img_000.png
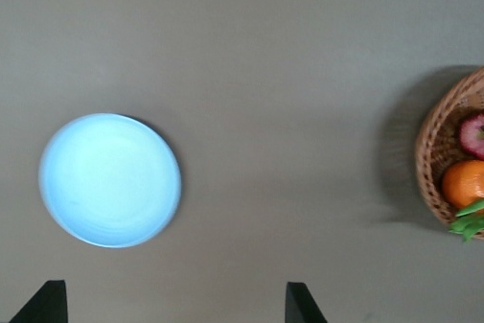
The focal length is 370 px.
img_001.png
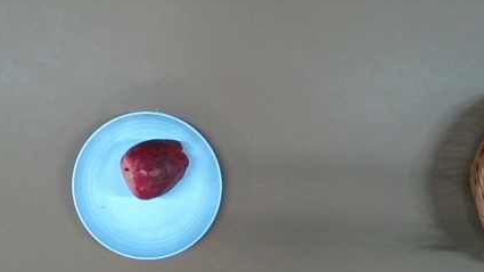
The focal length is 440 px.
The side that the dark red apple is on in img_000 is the right.
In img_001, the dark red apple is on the left.
